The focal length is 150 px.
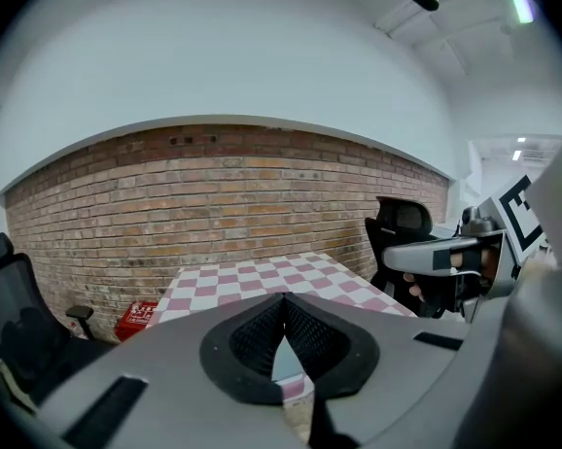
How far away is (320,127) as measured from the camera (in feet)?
2.007

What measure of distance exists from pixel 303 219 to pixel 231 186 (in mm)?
417

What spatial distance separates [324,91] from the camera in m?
0.562

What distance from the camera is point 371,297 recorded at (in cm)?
44.3

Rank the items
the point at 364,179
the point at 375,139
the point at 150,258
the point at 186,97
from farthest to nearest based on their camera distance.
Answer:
the point at 364,179, the point at 375,139, the point at 150,258, the point at 186,97

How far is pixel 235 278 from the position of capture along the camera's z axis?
0.597m

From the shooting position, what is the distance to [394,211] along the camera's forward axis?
622 mm

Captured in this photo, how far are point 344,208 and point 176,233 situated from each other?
0.955 meters

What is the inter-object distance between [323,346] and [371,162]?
3.759 ft

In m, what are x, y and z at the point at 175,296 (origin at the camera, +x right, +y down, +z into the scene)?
(-0.388, 0.269, 0.445)

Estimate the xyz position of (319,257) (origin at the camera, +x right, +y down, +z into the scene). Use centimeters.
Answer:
(21.3, 18.2, 79.4)

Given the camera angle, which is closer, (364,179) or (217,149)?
(217,149)

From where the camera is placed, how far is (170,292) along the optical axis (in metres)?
0.466

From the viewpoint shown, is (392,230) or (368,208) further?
(368,208)

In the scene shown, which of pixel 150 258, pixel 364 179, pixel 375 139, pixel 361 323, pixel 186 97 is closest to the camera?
pixel 361 323

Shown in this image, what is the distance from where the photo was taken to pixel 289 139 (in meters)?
0.697

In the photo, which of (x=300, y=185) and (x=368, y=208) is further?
(x=368, y=208)

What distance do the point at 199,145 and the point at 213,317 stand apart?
745 millimetres

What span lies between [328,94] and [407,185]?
1.095 m

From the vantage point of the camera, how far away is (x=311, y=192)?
79.5 centimetres

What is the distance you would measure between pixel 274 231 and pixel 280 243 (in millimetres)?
76

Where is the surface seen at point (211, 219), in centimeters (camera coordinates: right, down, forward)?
(-33.3, -2.5, 66.6)

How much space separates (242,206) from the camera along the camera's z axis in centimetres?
69.9
